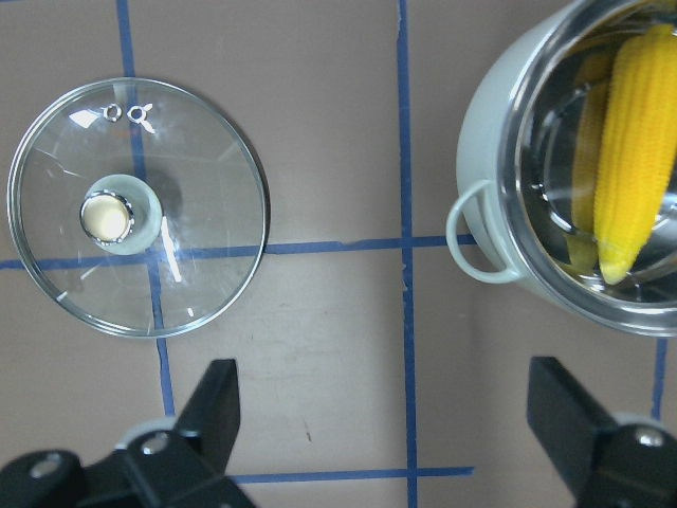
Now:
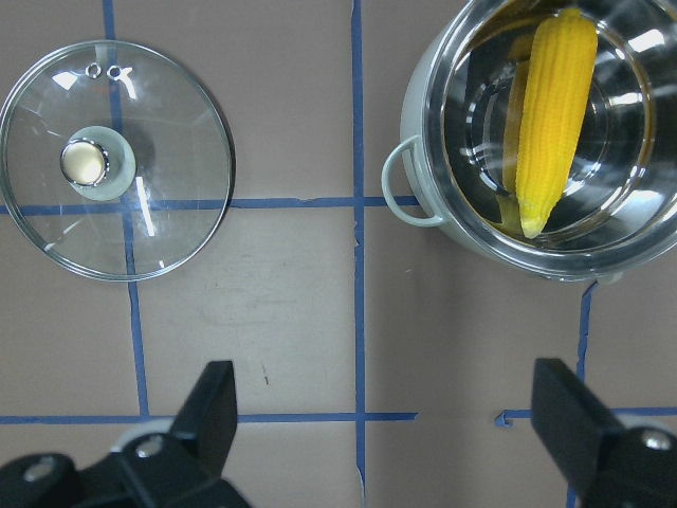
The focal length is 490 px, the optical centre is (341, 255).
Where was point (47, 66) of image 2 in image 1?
[62, 107]
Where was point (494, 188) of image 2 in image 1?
[566, 228]
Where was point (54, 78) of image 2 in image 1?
[71, 117]
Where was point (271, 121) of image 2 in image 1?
[308, 158]
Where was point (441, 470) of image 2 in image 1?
out of view
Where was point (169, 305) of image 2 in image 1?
[202, 360]
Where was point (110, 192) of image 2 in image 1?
[135, 245]
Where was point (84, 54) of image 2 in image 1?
[101, 93]
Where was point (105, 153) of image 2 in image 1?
[128, 206]
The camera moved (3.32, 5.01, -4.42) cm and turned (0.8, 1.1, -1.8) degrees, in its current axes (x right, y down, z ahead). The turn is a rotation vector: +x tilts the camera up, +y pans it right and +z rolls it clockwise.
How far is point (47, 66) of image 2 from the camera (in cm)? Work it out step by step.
In image 1: (62, 107)
Lens distortion: small
With the camera's turn undone = (62, 107) rotated by (-0.8, -1.1, 1.8) degrees = (55, 104)
Disparity in y = 104 - 66 = 38 px
Pixels from centre = 104 - 255 = -151 px
Depth = (focal length * move down - pixels from centre * move ahead) / disparity = (490 * 5.01 - (-151) * (-4.42)) / 38 = (2454.9 - 667.42) / 38 = 1787.48 / 38 = 47.0 cm
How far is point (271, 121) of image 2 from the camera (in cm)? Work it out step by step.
In image 1: (308, 158)
Lens distortion: small
With the camera's turn undone = (308, 158) rotated by (-0.8, -1.1, 1.8) degrees = (302, 164)
Disparity in y = 164 - 121 = 43 px
Pixels from centre = 164 - 255 = -91 px
Depth = (focal length * move down - pixels from centre * move ahead) / disparity = (490 * 5.01 - (-91) * (-4.42)) / 43 = (2454.9 - 402.22) / 43 = 2052.68 / 43 = 47.7 cm
